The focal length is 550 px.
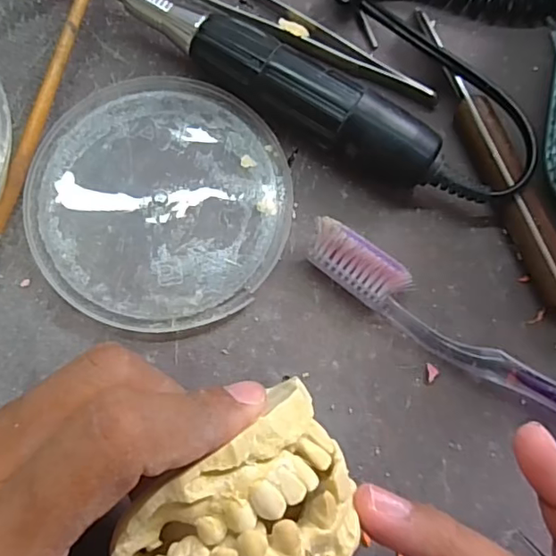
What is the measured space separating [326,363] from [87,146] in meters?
0.130

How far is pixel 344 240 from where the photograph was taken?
0.679 feet

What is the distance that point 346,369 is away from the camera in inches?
8.53

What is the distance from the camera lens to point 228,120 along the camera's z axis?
0.737ft

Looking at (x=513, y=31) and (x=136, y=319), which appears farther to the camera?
(x=513, y=31)

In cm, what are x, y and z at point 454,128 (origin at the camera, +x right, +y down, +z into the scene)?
(7.6, -6.5, 24.0)

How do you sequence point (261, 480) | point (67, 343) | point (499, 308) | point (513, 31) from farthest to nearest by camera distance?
1. point (513, 31)
2. point (499, 308)
3. point (67, 343)
4. point (261, 480)

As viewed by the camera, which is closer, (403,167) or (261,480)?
(261,480)

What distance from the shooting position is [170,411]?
12.2 centimetres

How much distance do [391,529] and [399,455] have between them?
0.219ft

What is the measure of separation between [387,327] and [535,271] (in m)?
0.061

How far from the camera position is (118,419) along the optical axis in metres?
0.112

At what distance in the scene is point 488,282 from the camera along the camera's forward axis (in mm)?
230

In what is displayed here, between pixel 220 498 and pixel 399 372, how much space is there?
0.106m

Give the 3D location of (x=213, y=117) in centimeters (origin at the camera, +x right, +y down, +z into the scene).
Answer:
(-2.7, -6.8, 22.5)

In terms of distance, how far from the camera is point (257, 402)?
5.66 inches

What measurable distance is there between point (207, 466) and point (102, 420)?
3.2cm

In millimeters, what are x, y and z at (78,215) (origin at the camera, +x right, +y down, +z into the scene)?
(-80, -25, 212)

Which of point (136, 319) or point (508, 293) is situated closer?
point (136, 319)

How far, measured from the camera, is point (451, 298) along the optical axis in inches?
8.93

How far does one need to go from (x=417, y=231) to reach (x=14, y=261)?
6.40 inches

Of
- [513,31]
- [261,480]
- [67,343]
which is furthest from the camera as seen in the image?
[513,31]

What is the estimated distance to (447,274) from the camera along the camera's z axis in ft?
0.750
